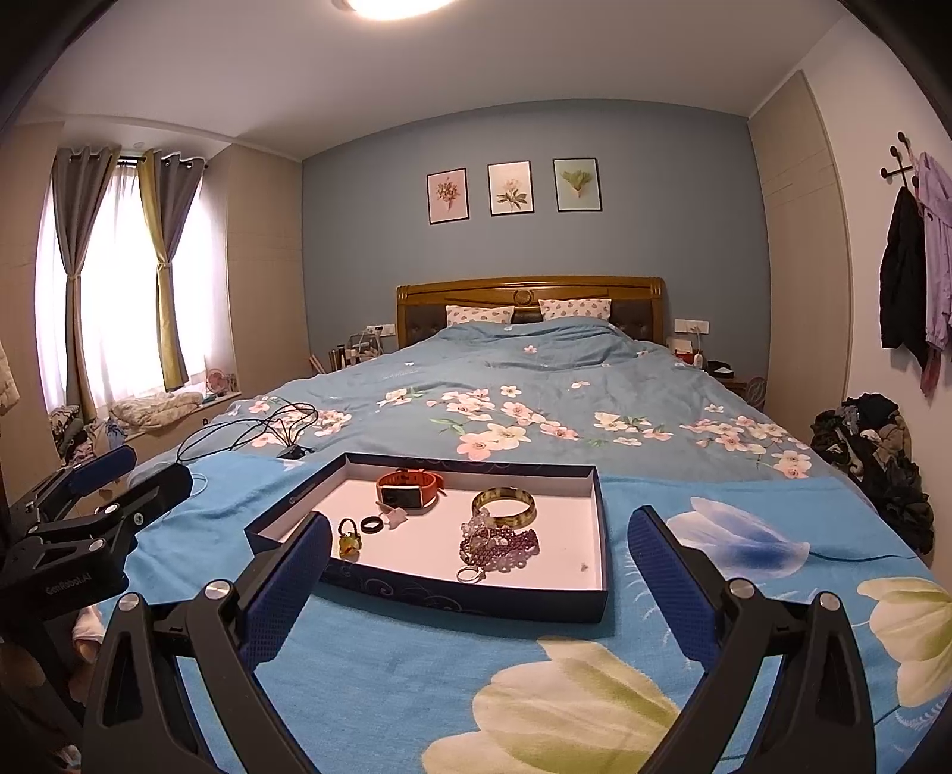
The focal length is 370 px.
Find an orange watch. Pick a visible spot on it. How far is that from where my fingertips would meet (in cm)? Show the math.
Where the fingertips would meet: pixel (481, 513), depth ≈ 12.9 cm
Orange watch: pixel (411, 490), depth ≈ 35.5 cm
Forward = object depth − fingertip depth = 35.5 − 12.9 = 22.6 cm
Right of the fingertips ≈ -6.7 cm
Down from the fingertips ≈ 4.1 cm
Straight-line distance = √(forward² + right² + down²) = √(22.6² + (-6.7)² + 4.1²) = 23.9 cm
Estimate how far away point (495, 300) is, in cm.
228.4
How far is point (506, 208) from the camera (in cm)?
217.6
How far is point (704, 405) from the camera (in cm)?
91.5
